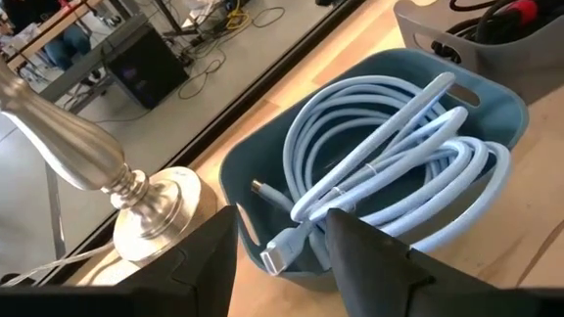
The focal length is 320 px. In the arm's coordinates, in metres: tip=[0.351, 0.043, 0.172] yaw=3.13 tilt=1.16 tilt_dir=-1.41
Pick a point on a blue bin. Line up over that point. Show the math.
Blue bin: pixel (497, 119)
Going straight down, the gripper lands: below the image
Gap right in the image ≈ 0.129 m
Gap up in the image ≈ 0.106 m
Image right, in the arm's axes = (cos(yaw), sin(yaw)) = (cos(3.13), sin(3.13)) = (-1.000, 0.012)
Image up, in the arm's axes = (-sin(yaw), cos(yaw)) = (-0.012, -1.000)
Move = gap right × image right + gap up × image up = 0.129 × (-1.000, 0.012) + 0.106 × (-0.012, -1.000) = (-0.130, -0.104) m
New position = tip + move = (0.351, 0.043) + (-0.130, -0.104) = (0.221, -0.061) m
Distance to move = √((-0.130)² + (-0.104)²) = 0.166 m
Lined up to begin with (within 0.02 m)? 0.166 ≥ 0.02, so no
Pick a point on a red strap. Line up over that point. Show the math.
Red strap: pixel (526, 5)
Going straight down, the gripper lands: below the image
Gap right in the image ≈ 0.217 m
Gap up in the image ≈ 0.242 m
Image right, in the arm's axes = (cos(yaw), sin(yaw)) = (cos(3.13), sin(3.13)) = (-1.000, 0.012)
Image up, in the arm's axes = (-sin(yaw), cos(yaw)) = (-0.012, -1.000)
Move = gap right × image right + gap up × image up = 0.217 × (-1.000, 0.012) + 0.242 × (-0.012, -1.000) = (-0.220, -0.239) m
New position = tip + move = (0.351, 0.043) + (-0.220, -0.239) = (0.131, -0.196) m
Distance to move = √((-0.220)² + (-0.239)²) = 0.325 m
Lined up to begin with (within 0.02 m)? 0.325 ≥ 0.02, so no
